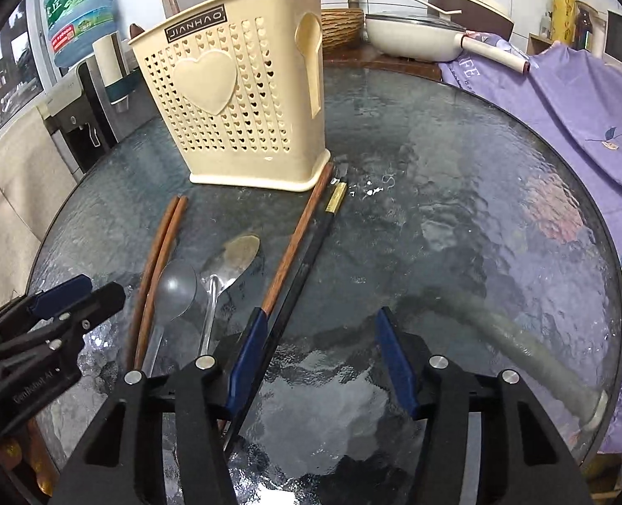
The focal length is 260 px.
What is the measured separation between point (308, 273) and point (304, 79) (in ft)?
0.40

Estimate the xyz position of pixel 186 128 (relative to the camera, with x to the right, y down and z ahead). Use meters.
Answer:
(-0.104, -0.101, 0.177)

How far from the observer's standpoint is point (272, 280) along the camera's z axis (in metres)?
0.15

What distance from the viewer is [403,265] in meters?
0.15

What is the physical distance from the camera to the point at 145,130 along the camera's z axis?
38.1cm

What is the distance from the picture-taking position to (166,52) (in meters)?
0.12

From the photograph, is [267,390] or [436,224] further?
[436,224]

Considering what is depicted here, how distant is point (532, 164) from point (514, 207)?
4.37 inches

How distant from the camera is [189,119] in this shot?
0.552 ft

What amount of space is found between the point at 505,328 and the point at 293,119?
0.608 ft

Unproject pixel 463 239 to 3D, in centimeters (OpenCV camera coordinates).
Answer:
(10.5, -0.8, 15.6)

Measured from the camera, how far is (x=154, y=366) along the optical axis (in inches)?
4.90

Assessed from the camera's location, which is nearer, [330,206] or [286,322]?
[286,322]

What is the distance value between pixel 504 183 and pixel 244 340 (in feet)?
0.81

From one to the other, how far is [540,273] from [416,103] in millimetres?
288

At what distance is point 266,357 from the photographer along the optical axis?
0.416 ft

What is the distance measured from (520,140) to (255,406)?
1.323 feet

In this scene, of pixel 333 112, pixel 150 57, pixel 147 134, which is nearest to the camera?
pixel 150 57

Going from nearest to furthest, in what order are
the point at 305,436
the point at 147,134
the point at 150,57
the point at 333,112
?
the point at 305,436 → the point at 150,57 → the point at 333,112 → the point at 147,134

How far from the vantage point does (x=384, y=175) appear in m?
0.20

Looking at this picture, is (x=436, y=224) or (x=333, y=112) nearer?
(x=436, y=224)

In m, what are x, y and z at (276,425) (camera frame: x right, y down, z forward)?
(-0.018, 0.085, 0.104)

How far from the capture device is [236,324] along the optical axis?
0.14 metres
